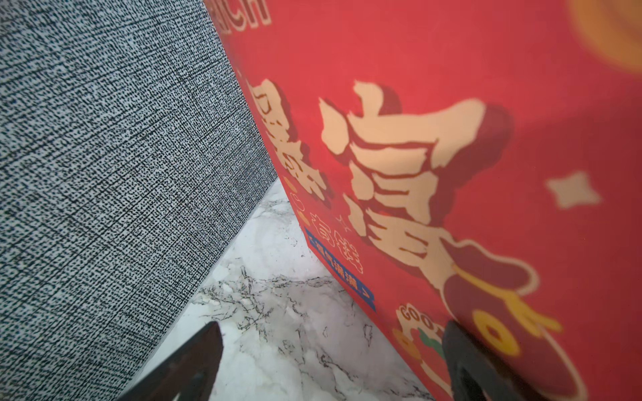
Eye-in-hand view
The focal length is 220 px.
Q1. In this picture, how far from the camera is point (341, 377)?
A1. I'd say 16.7 centimeters.

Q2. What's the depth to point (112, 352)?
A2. Point (112, 352) sits about 25.0 centimeters away.

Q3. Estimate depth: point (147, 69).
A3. Close to 26.2 centimeters.

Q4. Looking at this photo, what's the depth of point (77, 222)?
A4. 22.0 centimeters.

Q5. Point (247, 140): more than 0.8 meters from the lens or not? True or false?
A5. False

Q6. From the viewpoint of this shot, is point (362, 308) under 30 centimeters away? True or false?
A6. True

